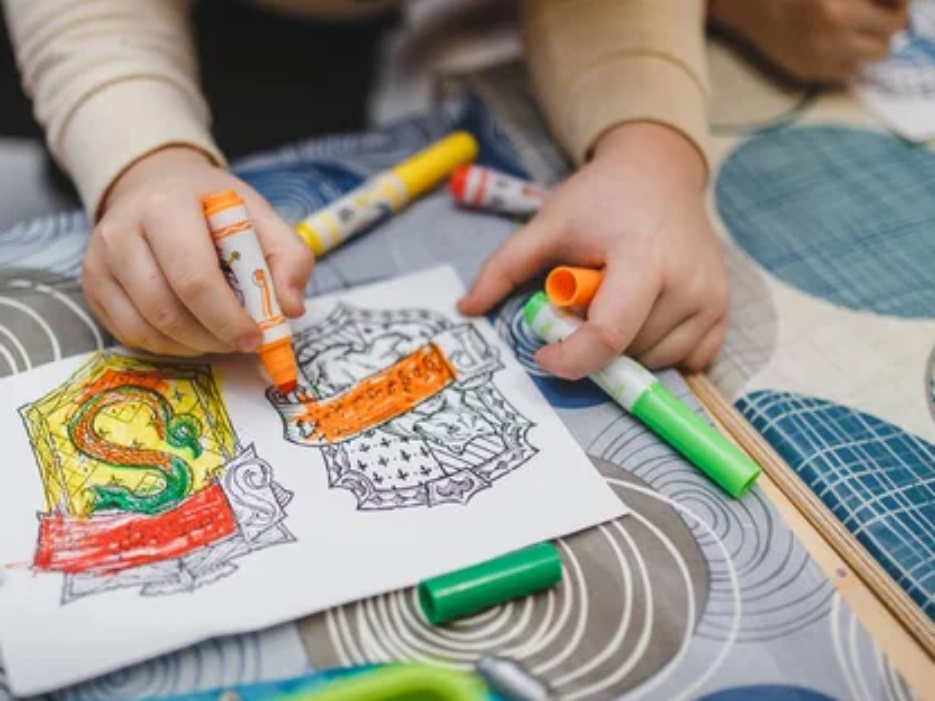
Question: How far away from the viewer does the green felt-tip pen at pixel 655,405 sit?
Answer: ~561 millimetres.

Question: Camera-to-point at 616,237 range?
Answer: ~594 millimetres.

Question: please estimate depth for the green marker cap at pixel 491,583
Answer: ~498 millimetres.

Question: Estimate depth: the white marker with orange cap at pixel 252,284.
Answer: ~548 millimetres.

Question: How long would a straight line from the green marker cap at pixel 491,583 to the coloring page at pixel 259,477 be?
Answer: ~113 millimetres.

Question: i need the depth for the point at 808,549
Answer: ~530 millimetres.

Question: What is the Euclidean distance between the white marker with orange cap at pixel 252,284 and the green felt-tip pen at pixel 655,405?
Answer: ~191 millimetres.

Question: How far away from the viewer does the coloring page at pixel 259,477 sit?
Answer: ~542 millimetres.

